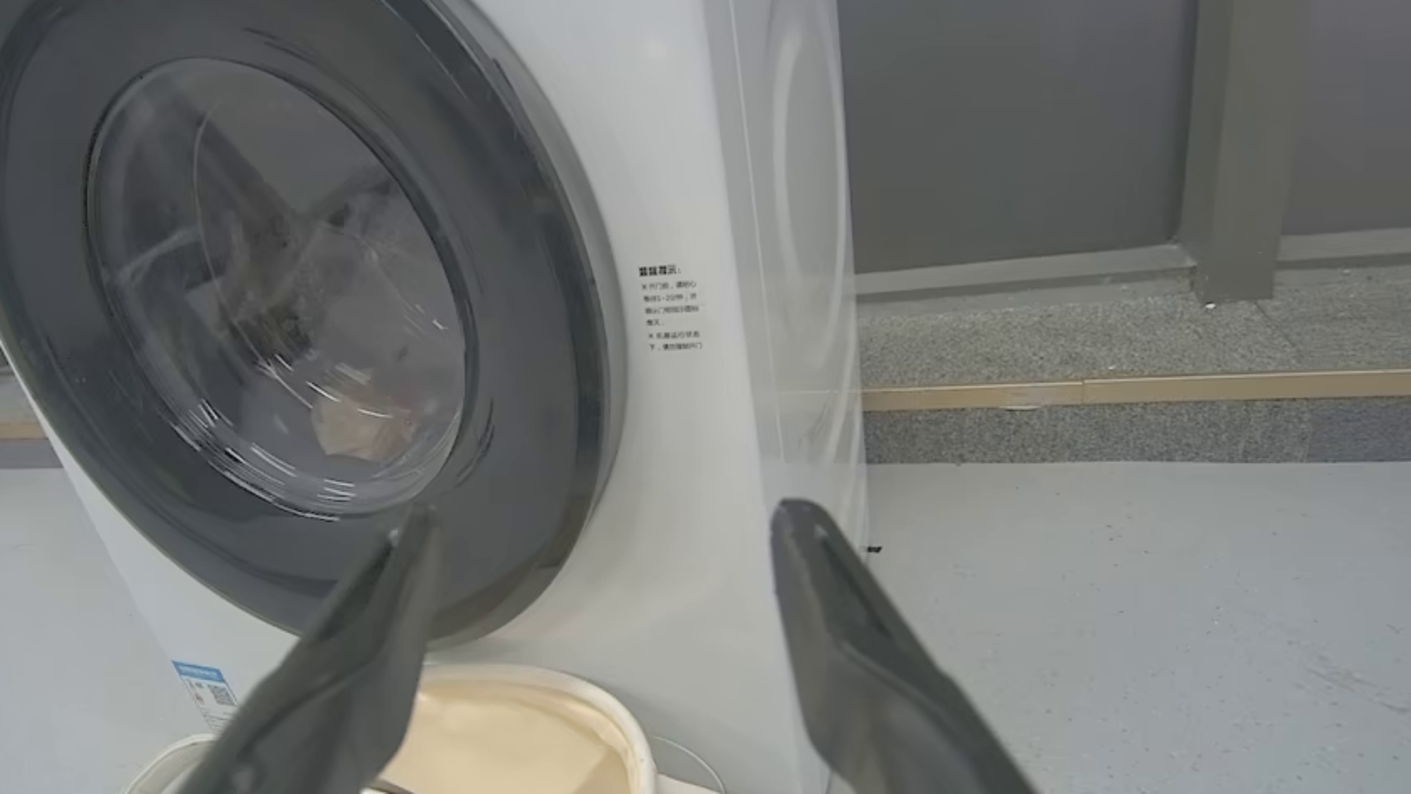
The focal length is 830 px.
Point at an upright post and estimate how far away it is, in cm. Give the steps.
Pixel: (1247, 57)
Edge pixels: (1192, 51), (1302, 58)
Span in pixels = √((1302 - 1192)² + (58 - 51)²) = 110 px
Physical span ≈ 13.8 cm
Depth = focal length × physical span / span in pixels = 830 × 13.8 / 110 = 104.1 cm
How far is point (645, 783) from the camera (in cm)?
46.1
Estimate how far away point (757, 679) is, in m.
0.528
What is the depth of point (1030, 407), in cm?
104.2
